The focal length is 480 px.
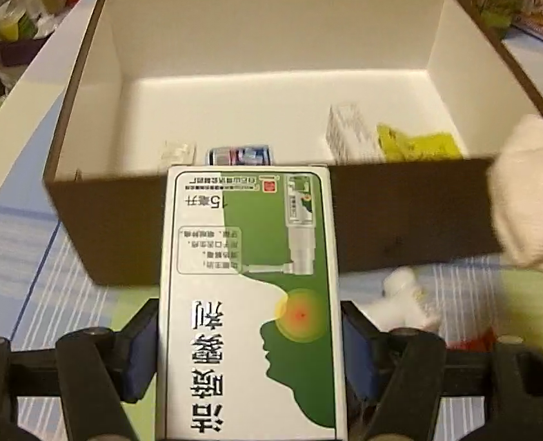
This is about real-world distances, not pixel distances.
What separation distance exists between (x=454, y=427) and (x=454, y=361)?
238 millimetres

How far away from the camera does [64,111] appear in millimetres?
287

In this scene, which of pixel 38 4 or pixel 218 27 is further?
pixel 38 4

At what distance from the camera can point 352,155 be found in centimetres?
37.6

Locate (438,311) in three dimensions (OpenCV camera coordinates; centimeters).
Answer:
(12.5, 6.9, 34.1)

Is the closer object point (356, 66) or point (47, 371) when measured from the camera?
point (47, 371)

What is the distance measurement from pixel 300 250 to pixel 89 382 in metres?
0.080

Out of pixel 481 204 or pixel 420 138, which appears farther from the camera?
pixel 420 138

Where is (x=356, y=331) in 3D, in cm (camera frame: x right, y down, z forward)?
(2.3, 3.0, 12.7)

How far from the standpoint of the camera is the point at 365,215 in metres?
0.298

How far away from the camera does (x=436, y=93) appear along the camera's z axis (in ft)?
1.605

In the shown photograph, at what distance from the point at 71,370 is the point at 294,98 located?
422mm

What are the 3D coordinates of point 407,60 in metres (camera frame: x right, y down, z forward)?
(0.152, -0.176, 0.497)

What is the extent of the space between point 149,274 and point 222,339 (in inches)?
8.24

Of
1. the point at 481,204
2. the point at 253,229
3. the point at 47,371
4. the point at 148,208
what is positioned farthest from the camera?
the point at 481,204

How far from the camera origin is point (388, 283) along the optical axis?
1.091 feet

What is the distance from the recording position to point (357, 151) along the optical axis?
0.377 meters

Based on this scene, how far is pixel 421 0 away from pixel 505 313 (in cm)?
31.1

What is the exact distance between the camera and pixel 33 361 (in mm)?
87

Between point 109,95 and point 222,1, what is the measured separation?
0.138m

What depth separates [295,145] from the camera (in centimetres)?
43.4

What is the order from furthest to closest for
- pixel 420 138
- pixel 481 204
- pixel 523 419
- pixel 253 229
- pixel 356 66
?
1. pixel 356 66
2. pixel 420 138
3. pixel 481 204
4. pixel 253 229
5. pixel 523 419

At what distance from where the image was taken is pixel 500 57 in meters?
0.357
